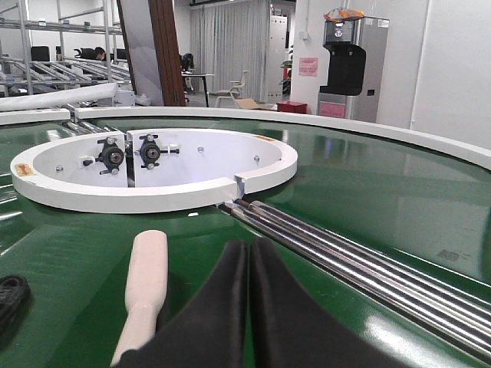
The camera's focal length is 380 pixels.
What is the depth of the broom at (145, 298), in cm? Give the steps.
Actual span ≈ 3.6 cm
Edges: (125, 295), (164, 302)
Span in the image = √((164 - 125)² + (302 - 295)²) = 40 px
Distance = focal length × actual span / span in the image = 380 × 3.6 / 40 = 34.2 cm
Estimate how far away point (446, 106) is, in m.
3.25
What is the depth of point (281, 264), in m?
0.10
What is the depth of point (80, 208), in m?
0.63
